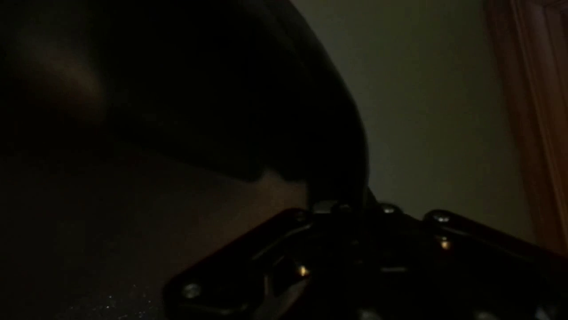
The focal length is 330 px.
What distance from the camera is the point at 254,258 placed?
98mm

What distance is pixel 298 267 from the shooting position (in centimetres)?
12.3

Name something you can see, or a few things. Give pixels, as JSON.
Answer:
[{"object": "curtain", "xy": [284, 89]}]
